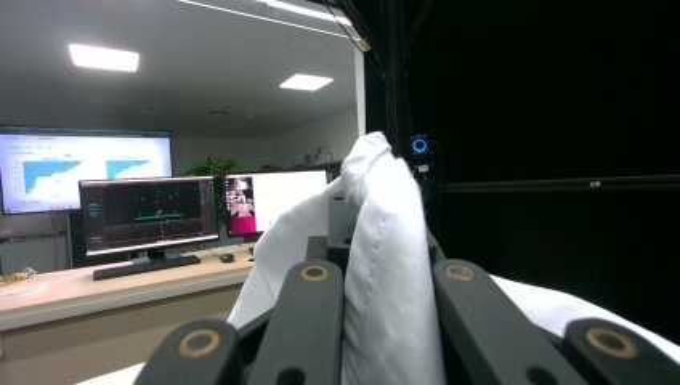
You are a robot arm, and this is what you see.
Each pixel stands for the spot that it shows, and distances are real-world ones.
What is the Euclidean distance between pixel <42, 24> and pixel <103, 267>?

9.4 feet

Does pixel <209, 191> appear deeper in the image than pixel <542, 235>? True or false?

true

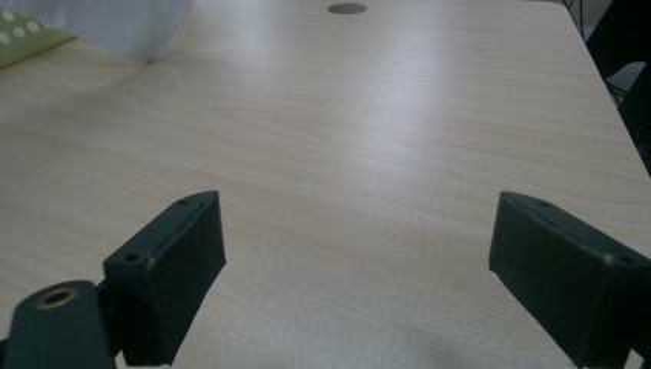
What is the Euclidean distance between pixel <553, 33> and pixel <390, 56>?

0.6 feet

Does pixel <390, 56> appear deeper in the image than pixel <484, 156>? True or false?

true

